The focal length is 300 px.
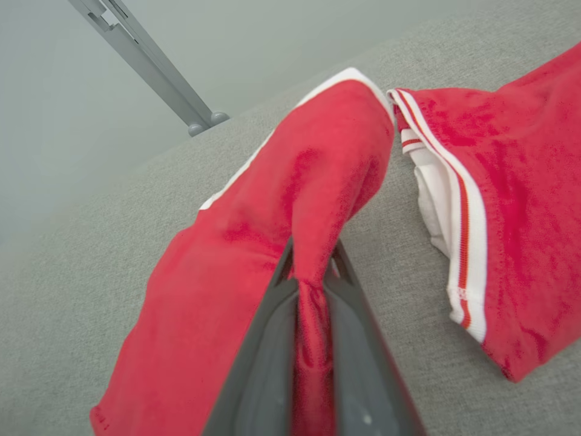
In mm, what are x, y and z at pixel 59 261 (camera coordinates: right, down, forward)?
(-282, 54, 367)

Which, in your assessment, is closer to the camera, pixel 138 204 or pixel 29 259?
pixel 138 204

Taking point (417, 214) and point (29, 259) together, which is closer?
point (417, 214)

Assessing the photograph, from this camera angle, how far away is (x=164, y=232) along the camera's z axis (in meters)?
0.295

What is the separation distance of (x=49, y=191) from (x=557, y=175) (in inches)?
42.52

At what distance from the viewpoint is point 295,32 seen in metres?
0.561

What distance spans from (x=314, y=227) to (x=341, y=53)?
61.5 cm

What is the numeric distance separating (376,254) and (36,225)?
562 millimetres

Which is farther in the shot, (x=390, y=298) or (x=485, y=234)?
(x=390, y=298)

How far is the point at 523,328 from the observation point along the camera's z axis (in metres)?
0.120

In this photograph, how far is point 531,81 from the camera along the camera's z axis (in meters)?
0.185

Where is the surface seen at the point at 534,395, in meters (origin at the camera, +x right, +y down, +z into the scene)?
(0.107, 0.078, 0.123)

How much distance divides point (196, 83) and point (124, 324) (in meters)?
0.538

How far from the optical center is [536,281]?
122 mm

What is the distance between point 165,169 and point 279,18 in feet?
1.219

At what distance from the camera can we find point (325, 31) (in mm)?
561

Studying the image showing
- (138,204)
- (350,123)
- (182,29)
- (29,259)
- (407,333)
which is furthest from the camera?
(182,29)

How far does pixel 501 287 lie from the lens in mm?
127

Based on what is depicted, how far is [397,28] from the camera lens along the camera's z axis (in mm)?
556

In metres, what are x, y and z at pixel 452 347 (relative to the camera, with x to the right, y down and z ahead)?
(0.081, 0.064, 0.144)

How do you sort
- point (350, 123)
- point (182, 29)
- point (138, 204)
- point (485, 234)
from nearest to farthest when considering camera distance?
point (350, 123)
point (485, 234)
point (138, 204)
point (182, 29)

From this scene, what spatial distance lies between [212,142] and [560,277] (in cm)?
34.4

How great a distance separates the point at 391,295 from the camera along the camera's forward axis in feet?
0.553
